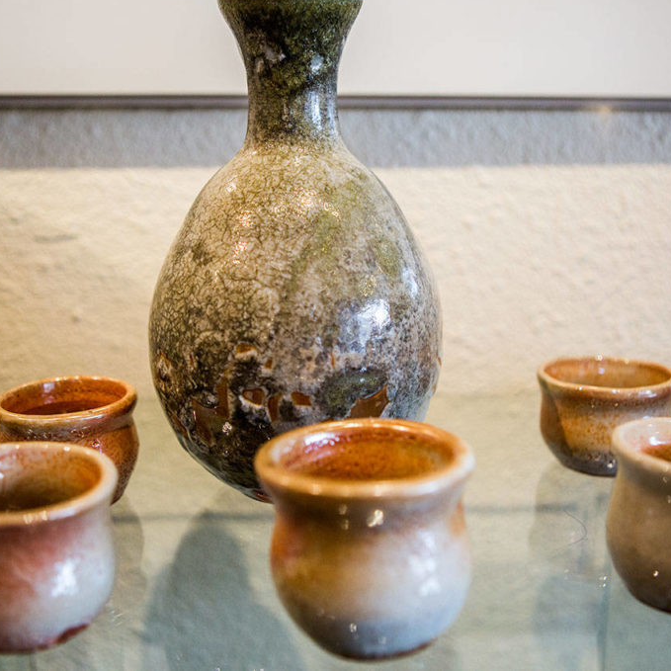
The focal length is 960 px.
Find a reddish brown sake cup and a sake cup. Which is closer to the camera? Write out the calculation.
Reddish brown sake cup: pixel (74, 417), depth ≈ 30.7 cm
Sake cup: pixel (369, 533), depth ≈ 23.2 cm
Depths: 23.2 < 30.7
Closer to the camera: sake cup
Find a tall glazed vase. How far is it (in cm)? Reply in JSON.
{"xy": [292, 263], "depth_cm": 28.0}
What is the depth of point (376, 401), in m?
0.291
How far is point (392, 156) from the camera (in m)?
0.430
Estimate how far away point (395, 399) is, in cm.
29.5
